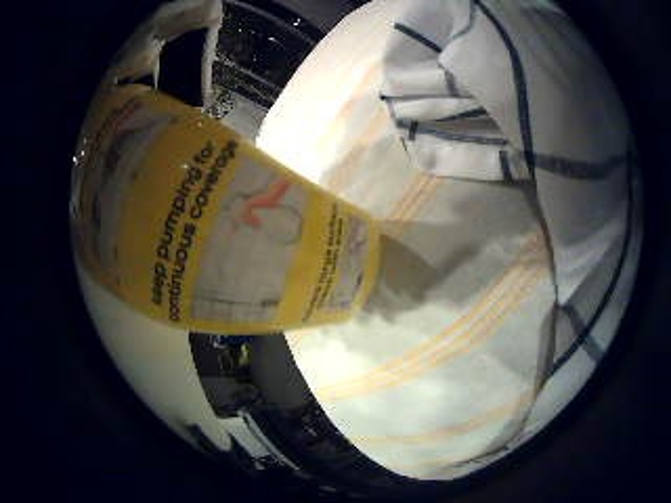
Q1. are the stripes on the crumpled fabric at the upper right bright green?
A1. no, they're dark, blue-grey or black

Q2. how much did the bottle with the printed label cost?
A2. can't tell from a photo

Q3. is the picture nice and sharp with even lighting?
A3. no, it's a bit blurry, with bright glare in the middle and dark edges all around.

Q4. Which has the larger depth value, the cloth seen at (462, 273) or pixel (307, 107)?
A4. Pixel (307, 107)

